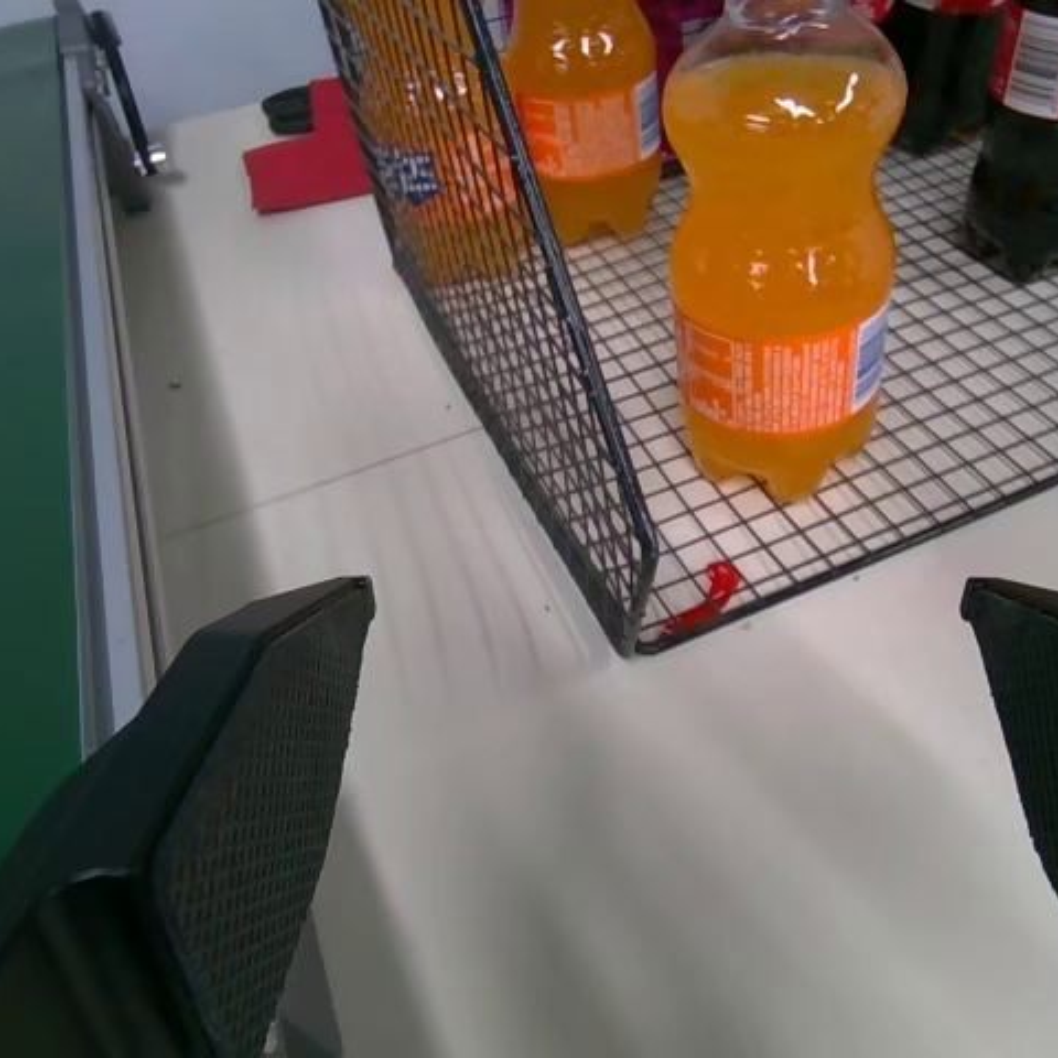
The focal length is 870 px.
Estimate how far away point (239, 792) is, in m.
0.066
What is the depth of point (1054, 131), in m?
0.305
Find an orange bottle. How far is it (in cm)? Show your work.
Location: (783, 243)
Edge pixels: (671, 251), (893, 251)
Size in the image = 893 − 671 = 222 px
Real size ≈ 6.1 cm
Depth = focal length × real size ÷ size in the image = 870 × 6.1 ÷ 222 = 23.9 cm
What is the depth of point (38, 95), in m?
0.443
